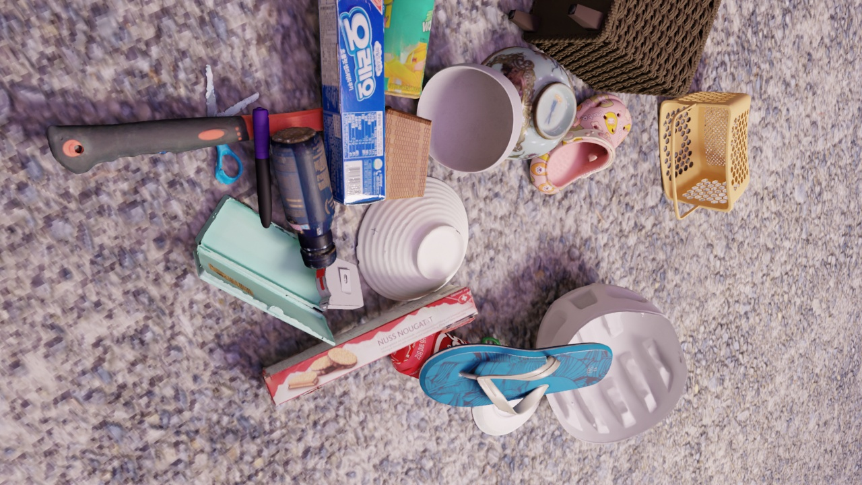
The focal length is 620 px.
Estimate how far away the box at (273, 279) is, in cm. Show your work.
Opposite edges: (195, 258), (331, 331)
Physical size: about 17.8 cm
Apparent size = sqrt((331 - 195)^2 + (331 - 258)^2) = 154 px
Distance from the camera = focal length * physical size / apparent size = 620 * 17.8 / 154 = 71.7 cm
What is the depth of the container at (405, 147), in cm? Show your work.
Opposite edges: (407, 112), (405, 198)
Physical size: about 10.4 cm
Apparent size = sqrt((407 - 405)^2 + (198 - 112)^2) = 86 px
Distance from the camera = focal length * physical size / apparent size = 620 * 10.4 / 86 = 75.0 cm
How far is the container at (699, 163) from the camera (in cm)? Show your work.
Opposite edges: (704, 91), (704, 208)
Physical size: about 19.3 cm
Apparent size = 208 - 91 = 117 px
Distance from the camera = focal length * physical size / apparent size = 620 * 19.3 / 117 = 102.3 cm
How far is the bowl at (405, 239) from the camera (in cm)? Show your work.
Opposite edges: (426, 177), (426, 294)
Physical size: about 15.5 cm
Apparent size = 294 - 177 = 117 px
Distance from the camera = focal length * physical size / apparent size = 620 * 15.5 / 117 = 82.1 cm
